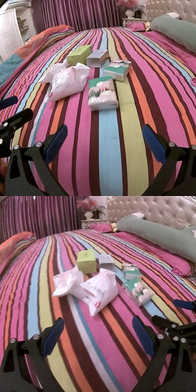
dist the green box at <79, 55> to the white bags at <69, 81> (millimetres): 110
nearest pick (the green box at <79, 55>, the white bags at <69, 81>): white bags
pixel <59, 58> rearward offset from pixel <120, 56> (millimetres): 94
